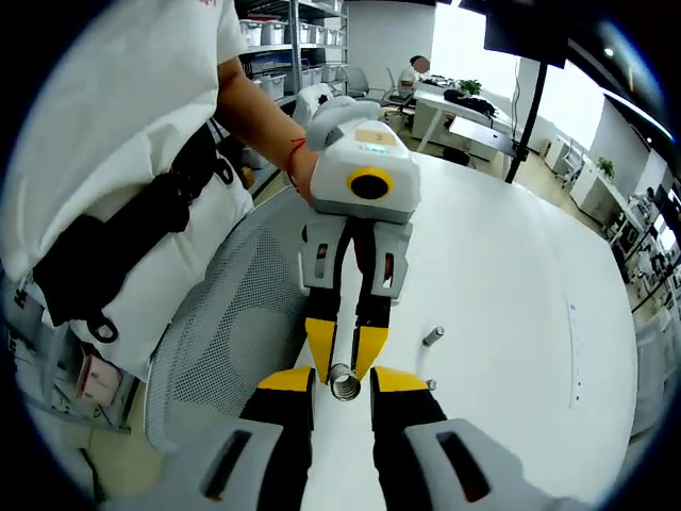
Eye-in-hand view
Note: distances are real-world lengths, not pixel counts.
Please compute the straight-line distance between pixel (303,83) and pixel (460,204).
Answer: approx. 208.1 cm
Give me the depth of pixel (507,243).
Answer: approx. 44.8 cm
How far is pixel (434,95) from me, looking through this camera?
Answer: approx. 168.4 cm
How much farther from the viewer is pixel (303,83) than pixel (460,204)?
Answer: approx. 112.1 cm
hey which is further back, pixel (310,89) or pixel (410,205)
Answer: pixel (310,89)
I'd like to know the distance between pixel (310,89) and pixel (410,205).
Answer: approx. 113.8 cm
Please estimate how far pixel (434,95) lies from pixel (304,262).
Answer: approx. 249.5 cm
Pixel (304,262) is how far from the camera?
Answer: approx. 16.2 cm
